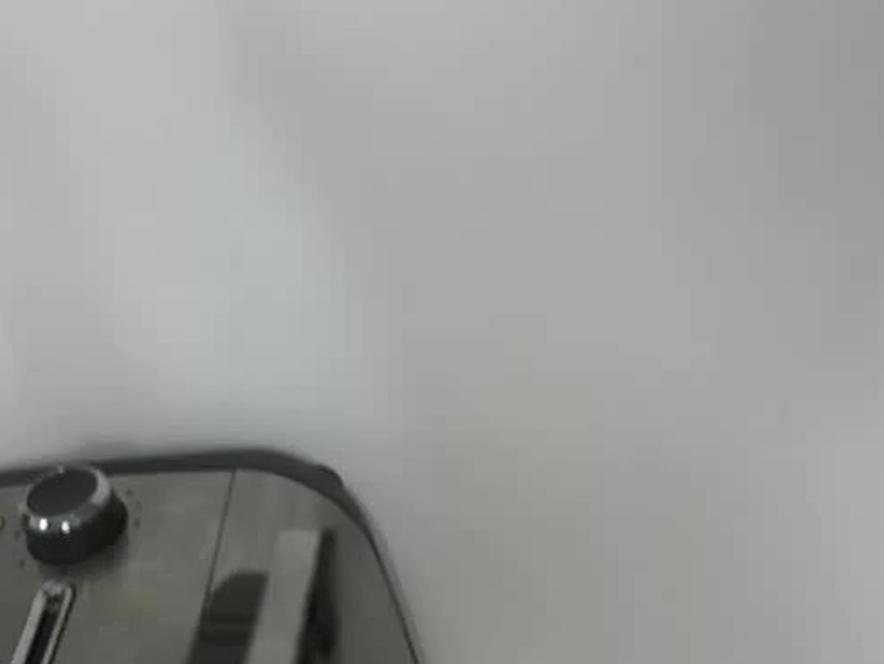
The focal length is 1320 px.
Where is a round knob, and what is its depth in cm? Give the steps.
Position in the image: (73, 507)
Edge pixels: (24, 537), (115, 492)
Apparent size = sqrt((115 - 24)^2 + (537 - 492)^2) = 102 px
True size: about 2.5 cm
Distance from the camera = focal length * true size / apparent size = 1320 * 2.5 / 102 = 32.4 cm
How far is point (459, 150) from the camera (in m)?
0.334
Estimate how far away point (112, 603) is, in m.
0.327
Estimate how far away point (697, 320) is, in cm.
35.3
